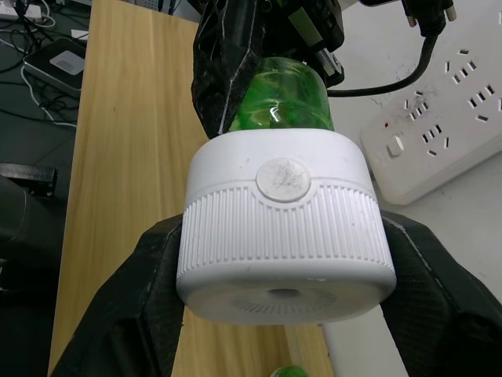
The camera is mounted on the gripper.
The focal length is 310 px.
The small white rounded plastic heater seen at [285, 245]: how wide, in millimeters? The small white rounded plastic heater seen at [285, 245]: about 47mm.
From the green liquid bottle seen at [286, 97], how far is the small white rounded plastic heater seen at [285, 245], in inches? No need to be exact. Looks like 2in.
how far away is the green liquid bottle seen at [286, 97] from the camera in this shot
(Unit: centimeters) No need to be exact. Close to 10cm.
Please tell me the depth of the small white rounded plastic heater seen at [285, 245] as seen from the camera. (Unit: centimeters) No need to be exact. Estimated at 6cm.
